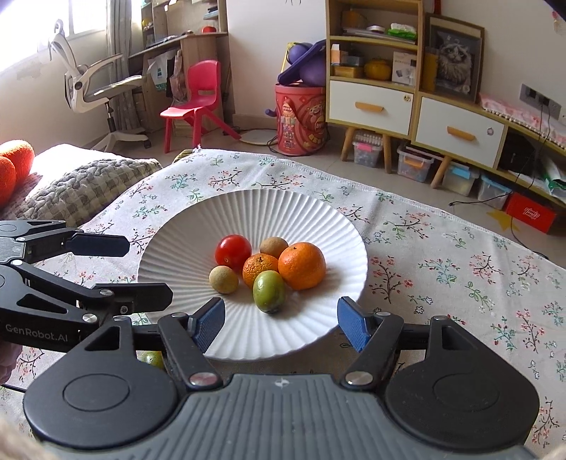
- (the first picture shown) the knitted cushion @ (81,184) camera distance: 36cm
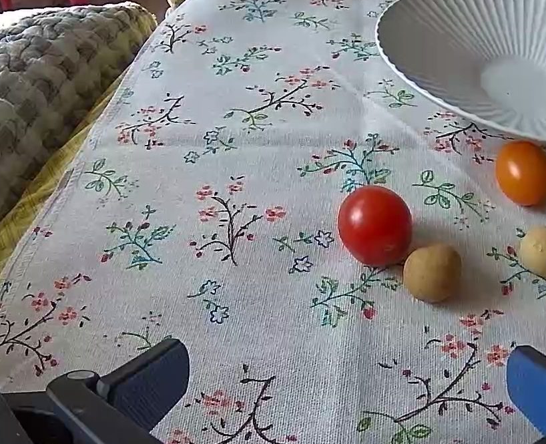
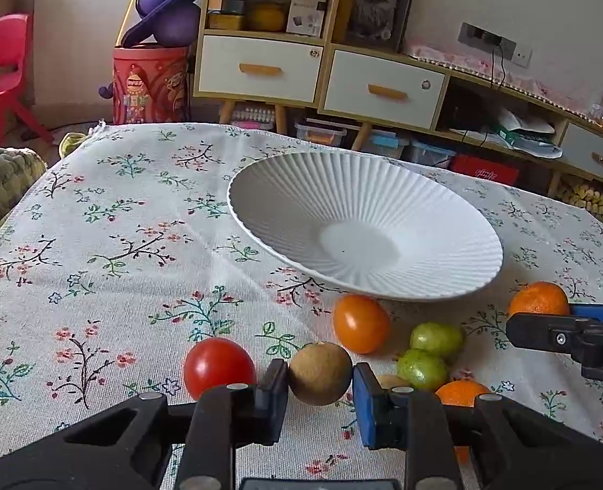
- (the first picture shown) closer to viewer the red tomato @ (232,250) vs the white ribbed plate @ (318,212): The red tomato
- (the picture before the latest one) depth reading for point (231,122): 31cm
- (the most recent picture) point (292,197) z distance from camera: 33cm
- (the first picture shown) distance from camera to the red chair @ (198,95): 132cm
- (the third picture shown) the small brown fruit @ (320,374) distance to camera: 13cm
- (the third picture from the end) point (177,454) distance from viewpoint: 3cm
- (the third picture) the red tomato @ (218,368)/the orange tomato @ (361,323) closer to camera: The red tomato
